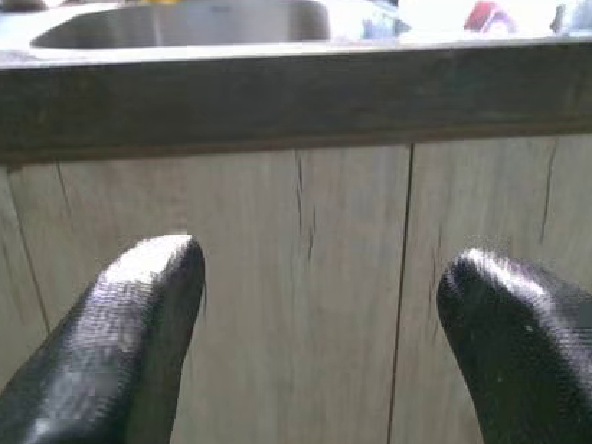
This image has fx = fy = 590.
Camera-to-point 513,130 range? Reply in plain English.
Answer: The distance from the camera to point 513,130 comes out to 0.543m.
What's the range from the camera to point 399,379? Reply in plain English.
Answer: The range from the camera to point 399,379 is 0.692m.
Tell me the distance from the camera to point 376,438. Reply in plain English.
Answer: Point 376,438 appears at a camera distance of 0.740m.
Less than 0.14m between the lens and point 507,353? Write 1 for yes and 0 for no.
Answer: 1
How far away does point 91,293 sit from the point where this was shot? Reply in plain English.
Answer: From the lens, point 91,293 is about 0.075m away.
